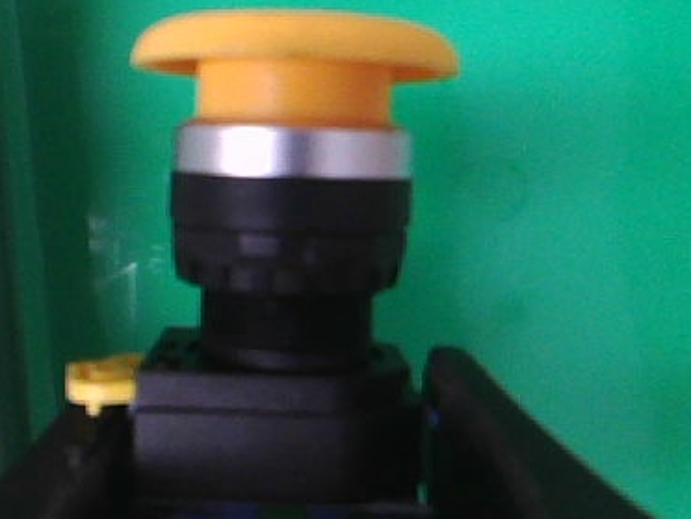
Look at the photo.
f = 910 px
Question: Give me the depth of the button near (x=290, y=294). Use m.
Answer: about 0.099 m

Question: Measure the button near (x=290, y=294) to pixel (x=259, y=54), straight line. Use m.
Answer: about 0.026 m

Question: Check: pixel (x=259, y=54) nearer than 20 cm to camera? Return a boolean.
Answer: true

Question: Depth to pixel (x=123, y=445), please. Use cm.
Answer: about 9.7 cm

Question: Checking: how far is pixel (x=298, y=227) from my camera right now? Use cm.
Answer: about 9.8 cm

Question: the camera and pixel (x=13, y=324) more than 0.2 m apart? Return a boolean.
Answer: false

